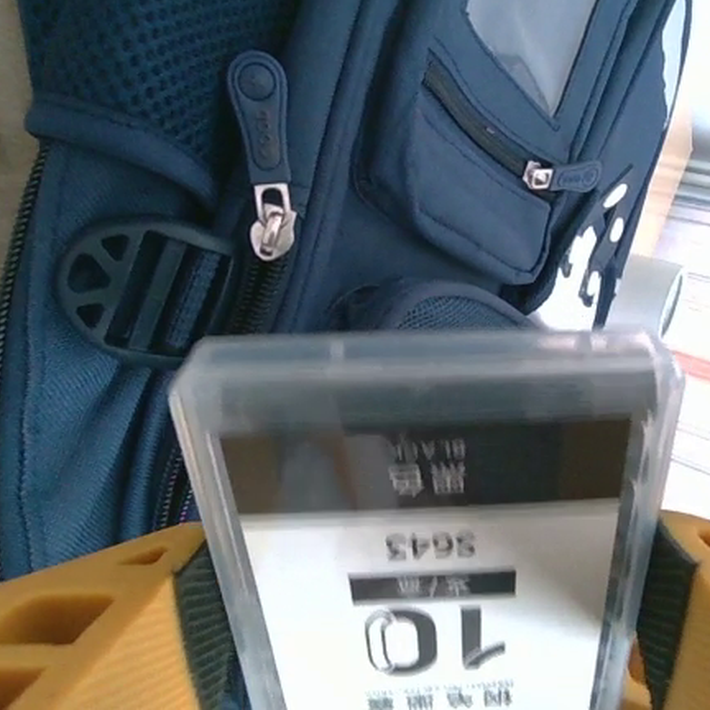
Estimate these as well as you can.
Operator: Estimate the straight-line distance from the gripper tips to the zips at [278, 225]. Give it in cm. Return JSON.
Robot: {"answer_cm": 8.2}
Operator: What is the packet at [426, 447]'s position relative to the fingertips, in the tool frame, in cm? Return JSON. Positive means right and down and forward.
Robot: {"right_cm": -0.1, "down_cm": -2.7, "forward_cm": -1.0}
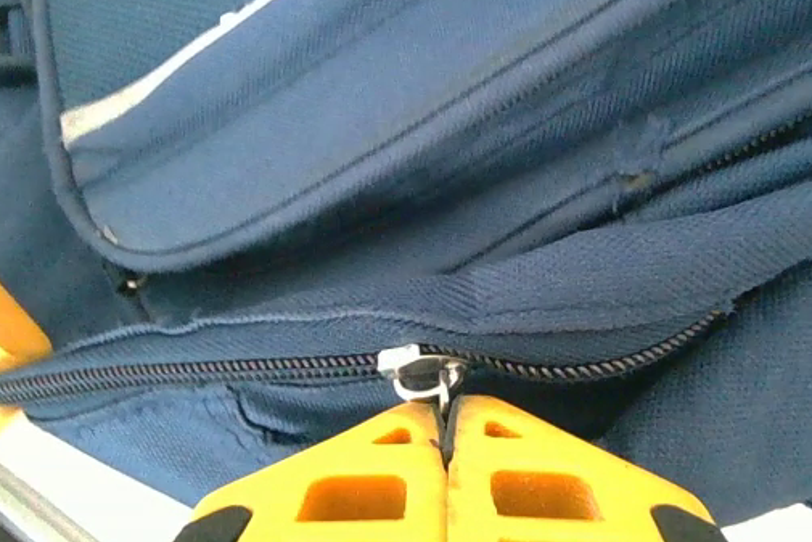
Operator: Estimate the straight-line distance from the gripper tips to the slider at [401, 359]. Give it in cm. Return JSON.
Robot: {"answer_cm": 1.6}
